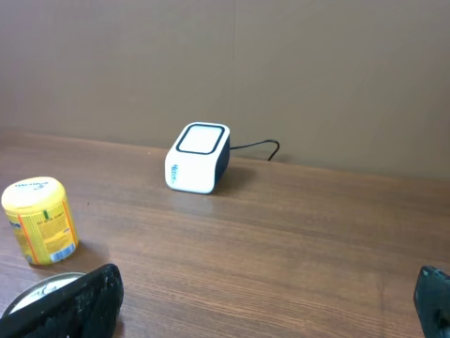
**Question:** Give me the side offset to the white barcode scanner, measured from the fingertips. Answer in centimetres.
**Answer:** left 12.0

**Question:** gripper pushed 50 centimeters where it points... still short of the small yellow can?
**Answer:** no

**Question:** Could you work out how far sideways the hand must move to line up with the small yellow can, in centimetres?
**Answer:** left 25.7

